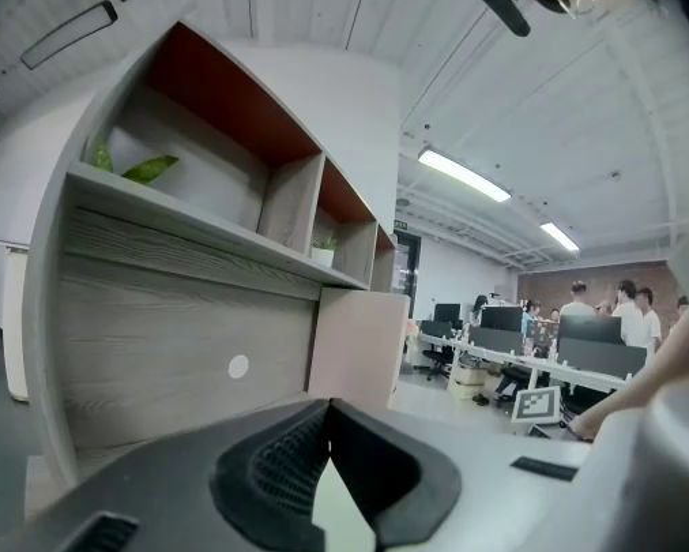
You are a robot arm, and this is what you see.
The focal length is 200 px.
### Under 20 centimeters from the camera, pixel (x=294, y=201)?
No.

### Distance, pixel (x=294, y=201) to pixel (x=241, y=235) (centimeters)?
16.9 centimeters.

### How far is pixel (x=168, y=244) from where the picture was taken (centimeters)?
23.1 centimeters.

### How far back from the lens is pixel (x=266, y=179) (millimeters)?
412 millimeters.

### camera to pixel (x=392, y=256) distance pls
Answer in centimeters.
85.3 centimeters.

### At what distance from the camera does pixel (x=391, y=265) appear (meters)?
0.849 meters.

